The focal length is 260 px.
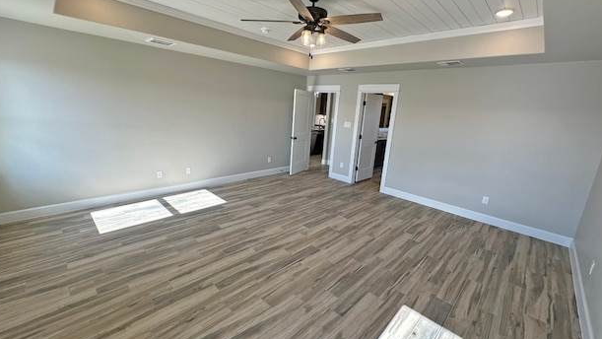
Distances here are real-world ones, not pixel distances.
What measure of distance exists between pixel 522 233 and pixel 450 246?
1.48 meters

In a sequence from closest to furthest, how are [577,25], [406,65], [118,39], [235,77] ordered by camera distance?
[577,25] → [118,39] → [406,65] → [235,77]

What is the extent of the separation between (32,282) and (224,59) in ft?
13.3

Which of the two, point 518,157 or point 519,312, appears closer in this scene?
point 519,312

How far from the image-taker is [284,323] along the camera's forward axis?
6.78 ft

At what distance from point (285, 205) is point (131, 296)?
8.49ft

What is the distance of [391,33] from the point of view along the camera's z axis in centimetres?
386

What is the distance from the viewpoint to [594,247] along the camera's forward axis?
254cm

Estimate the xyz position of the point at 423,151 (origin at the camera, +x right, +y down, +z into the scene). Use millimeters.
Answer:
(2293, -345, 4887)

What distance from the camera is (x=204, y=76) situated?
4.71 meters

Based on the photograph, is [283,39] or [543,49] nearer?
[543,49]

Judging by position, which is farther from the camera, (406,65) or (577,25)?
(406,65)

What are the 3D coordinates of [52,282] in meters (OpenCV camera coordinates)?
(-2.23, 1.01, 2.35)

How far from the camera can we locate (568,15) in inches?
74.4

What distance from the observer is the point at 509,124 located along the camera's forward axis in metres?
3.91

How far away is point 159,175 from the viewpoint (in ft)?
14.9

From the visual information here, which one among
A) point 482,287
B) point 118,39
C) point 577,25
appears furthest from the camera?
point 118,39

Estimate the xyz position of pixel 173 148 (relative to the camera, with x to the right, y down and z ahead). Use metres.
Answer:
(-2.25, -0.38, 4.61)

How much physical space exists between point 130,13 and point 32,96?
160 centimetres

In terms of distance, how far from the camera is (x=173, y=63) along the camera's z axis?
4.28 metres

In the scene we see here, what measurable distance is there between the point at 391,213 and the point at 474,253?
1351mm

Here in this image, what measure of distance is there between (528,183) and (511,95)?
1334 millimetres

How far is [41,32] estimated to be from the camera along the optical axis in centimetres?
314
